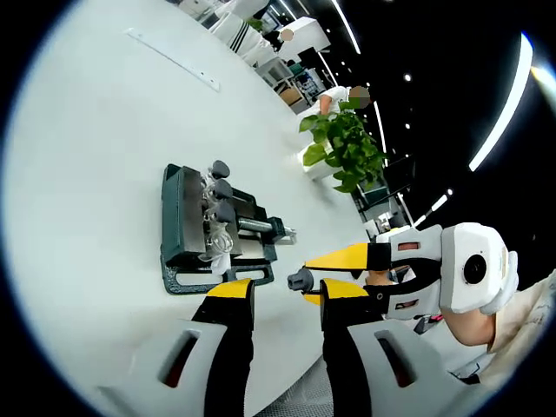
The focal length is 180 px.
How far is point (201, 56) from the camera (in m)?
0.36
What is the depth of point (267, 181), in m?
0.38
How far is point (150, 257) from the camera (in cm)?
11.8
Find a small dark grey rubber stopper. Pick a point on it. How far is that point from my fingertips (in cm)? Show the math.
Where the fingertips would meet: pixel (290, 288), depth: about 11.6 cm
Small dark grey rubber stopper: pixel (300, 281), depth: about 13.2 cm
Forward = object depth - fingertip depth = 13.2 - 11.6 = 1.6 cm
Right of the fingertips: about 0.8 cm
Down from the fingertips: about 0.3 cm
Total distance = sqrt(forward^2 + right^2 + down^2) = sqrt(1.6^2 + 0.8^2 + 0.3^2) = 1.8 cm
